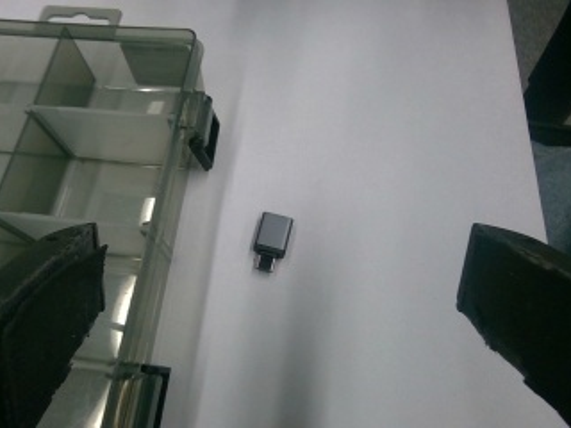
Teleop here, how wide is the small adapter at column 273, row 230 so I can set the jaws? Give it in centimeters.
approximately 1.3 cm
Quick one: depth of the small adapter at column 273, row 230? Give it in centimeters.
approximately 17.5 cm
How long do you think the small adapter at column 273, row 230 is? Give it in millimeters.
approximately 25 mm
